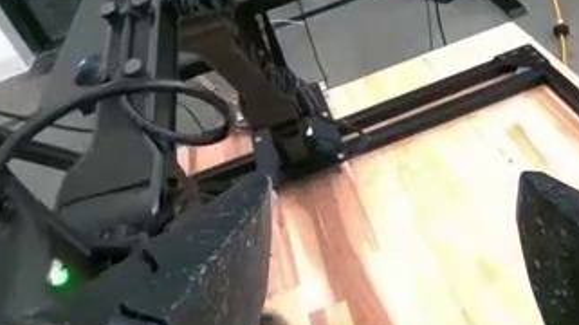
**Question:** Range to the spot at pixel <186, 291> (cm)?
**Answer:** 6.7

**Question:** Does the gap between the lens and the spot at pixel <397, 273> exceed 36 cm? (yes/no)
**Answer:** yes

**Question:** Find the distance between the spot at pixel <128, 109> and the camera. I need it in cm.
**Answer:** 35.8

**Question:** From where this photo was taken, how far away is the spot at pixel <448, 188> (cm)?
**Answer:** 72.3

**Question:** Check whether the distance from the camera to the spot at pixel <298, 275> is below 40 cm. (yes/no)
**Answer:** no

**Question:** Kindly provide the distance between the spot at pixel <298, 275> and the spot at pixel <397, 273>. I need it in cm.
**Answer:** 11.8

